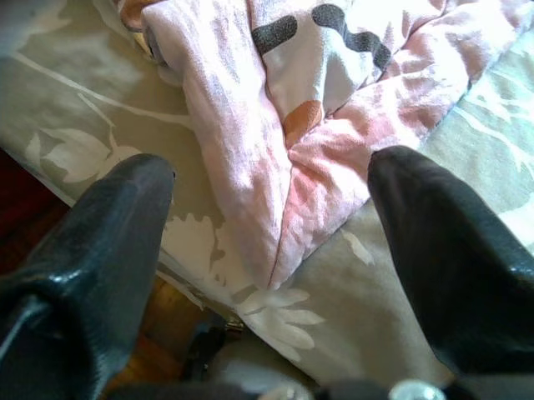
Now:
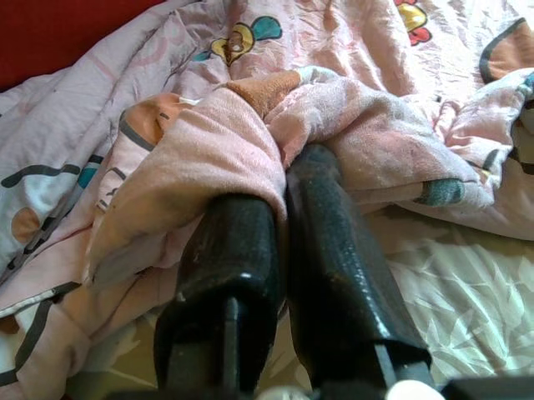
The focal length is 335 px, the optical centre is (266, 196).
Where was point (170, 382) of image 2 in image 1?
on the gripper
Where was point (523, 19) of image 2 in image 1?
out of view
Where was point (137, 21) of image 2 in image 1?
out of view
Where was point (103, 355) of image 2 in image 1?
[4, 17]
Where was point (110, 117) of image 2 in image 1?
out of view
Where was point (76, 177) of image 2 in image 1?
out of view
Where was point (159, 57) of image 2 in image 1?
out of view
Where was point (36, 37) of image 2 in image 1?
out of view
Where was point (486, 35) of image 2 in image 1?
out of view
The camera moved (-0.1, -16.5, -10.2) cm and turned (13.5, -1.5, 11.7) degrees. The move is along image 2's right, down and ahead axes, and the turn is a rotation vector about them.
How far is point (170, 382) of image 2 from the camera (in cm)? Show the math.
In image 1: it moves with the camera, so can't triangulate
Depth ≈ 6.0 cm
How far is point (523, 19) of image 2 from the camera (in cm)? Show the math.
In image 1: out of view, so can't triangulate
Depth ≈ 47.2 cm
